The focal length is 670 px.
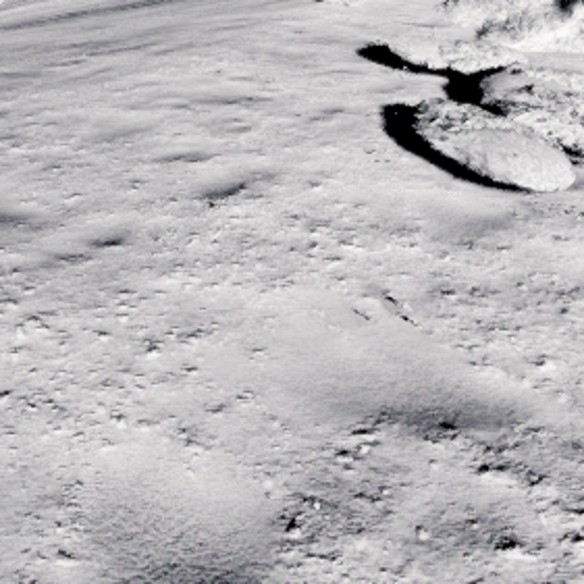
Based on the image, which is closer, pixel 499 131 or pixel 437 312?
pixel 437 312

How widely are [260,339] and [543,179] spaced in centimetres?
329

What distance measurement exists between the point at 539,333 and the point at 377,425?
159 cm

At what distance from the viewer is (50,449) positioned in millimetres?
3321

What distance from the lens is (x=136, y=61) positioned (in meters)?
10.4

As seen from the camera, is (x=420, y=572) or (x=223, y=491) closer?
(x=420, y=572)

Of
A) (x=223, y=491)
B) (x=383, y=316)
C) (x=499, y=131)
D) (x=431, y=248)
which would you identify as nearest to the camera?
(x=223, y=491)

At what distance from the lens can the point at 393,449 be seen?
361cm

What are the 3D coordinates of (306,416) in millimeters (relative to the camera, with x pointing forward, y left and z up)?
(3739, -59, -626)

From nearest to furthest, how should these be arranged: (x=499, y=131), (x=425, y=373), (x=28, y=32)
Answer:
(x=425, y=373) < (x=499, y=131) < (x=28, y=32)

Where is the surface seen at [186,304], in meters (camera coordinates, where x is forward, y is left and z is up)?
(4.53, 0.73, -0.06)

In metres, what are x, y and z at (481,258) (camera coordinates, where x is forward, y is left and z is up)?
(5.55, -1.49, 0.32)

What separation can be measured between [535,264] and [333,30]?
8.20 meters

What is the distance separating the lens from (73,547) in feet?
9.52

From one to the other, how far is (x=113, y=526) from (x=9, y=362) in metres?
1.32

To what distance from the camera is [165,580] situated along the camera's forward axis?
284cm

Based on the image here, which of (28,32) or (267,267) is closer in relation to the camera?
(267,267)

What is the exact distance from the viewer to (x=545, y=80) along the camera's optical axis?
8355 mm

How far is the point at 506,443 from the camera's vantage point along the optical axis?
375 centimetres

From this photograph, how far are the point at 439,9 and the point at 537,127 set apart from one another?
7.54 meters

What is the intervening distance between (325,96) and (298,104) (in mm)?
565

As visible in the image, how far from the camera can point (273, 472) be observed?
11.1ft

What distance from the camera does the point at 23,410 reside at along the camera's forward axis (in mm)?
3519
